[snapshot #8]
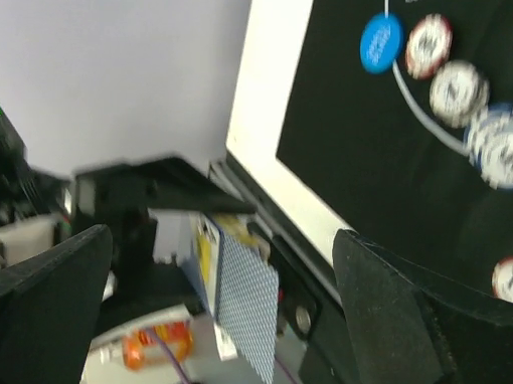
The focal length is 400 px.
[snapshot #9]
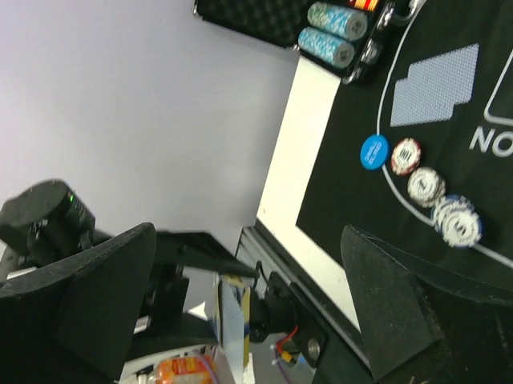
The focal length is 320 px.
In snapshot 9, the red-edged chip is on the right.
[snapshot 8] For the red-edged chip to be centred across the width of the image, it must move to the left.
